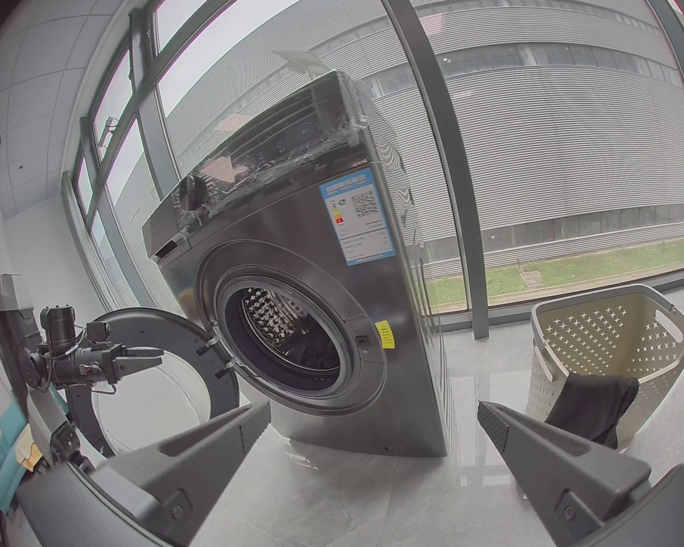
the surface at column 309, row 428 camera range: 584 mm
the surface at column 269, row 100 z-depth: 876 mm
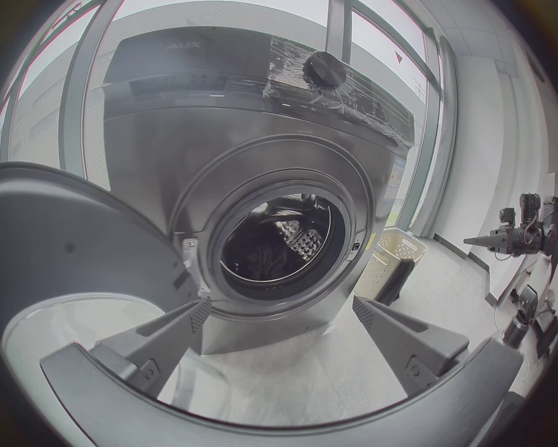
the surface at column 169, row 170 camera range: 158 mm
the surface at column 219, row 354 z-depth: 437 mm
